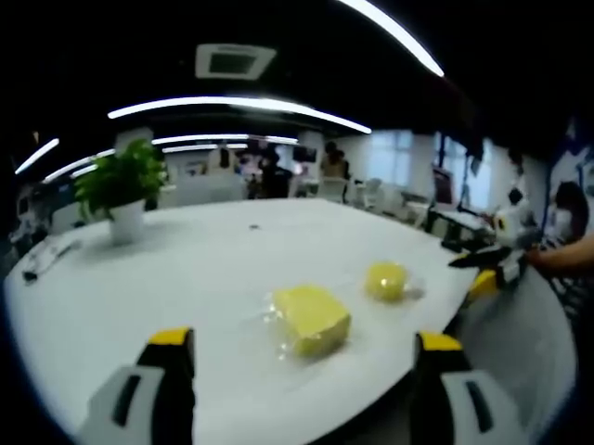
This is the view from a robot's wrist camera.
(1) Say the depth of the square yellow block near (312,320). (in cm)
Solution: 20.5 cm
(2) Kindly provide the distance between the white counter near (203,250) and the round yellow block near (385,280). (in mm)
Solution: 411 mm
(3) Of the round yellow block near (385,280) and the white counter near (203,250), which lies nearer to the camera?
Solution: the round yellow block
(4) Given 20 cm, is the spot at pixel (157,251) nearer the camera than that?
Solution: no
